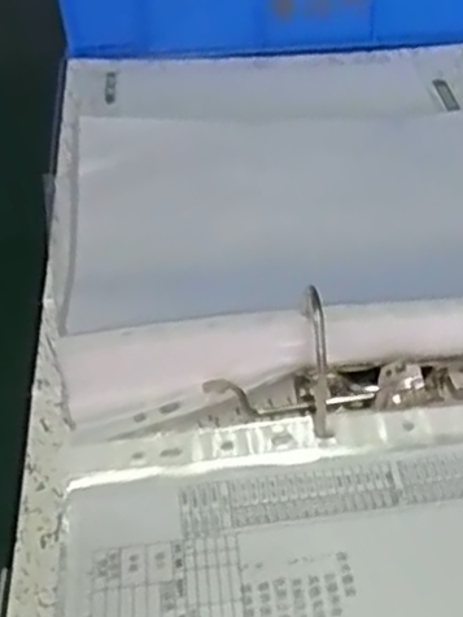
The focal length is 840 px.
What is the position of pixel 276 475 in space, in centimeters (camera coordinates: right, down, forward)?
(2.0, 7.2, 36.3)

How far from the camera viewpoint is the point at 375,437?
37.0 centimetres

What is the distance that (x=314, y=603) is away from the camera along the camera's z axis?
31.7 cm

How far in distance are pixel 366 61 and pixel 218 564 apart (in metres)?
0.465

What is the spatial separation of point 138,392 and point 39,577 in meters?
0.092

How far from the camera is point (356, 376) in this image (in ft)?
1.317

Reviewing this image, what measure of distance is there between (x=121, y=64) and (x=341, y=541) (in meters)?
0.454

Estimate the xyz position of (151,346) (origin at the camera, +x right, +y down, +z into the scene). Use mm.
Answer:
(-36, 18, 387)

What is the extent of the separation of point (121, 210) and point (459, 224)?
7.76 inches

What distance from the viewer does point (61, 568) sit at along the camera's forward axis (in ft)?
1.110

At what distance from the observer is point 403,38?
2.253 ft

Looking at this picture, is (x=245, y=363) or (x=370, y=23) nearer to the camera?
(x=245, y=363)

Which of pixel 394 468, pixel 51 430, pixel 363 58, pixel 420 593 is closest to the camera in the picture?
pixel 420 593

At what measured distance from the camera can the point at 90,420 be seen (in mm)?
389

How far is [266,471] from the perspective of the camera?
364 mm

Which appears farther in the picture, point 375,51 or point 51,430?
point 375,51

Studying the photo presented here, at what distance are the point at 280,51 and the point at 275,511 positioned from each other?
1.458 ft

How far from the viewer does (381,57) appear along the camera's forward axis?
0.674 m

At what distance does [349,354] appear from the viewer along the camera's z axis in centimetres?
39.1

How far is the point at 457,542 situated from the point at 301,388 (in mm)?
113

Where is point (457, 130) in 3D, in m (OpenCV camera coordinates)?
(0.149, -0.117, 0.552)

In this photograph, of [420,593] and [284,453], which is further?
[284,453]

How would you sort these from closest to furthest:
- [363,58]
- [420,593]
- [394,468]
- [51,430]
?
[420,593]
[394,468]
[51,430]
[363,58]
